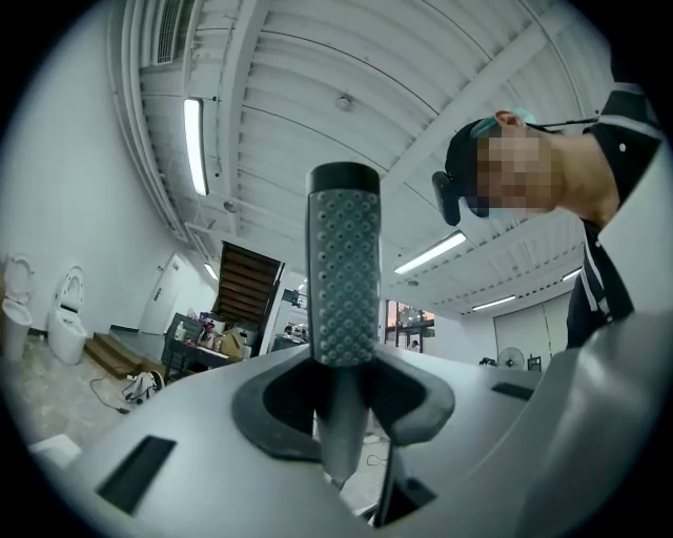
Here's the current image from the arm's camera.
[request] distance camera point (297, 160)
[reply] Around 4.7 feet
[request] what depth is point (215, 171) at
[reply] Around 5.1 feet
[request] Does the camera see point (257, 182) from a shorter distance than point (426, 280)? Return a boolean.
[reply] True
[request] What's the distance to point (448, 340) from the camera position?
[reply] Around 16.0 feet
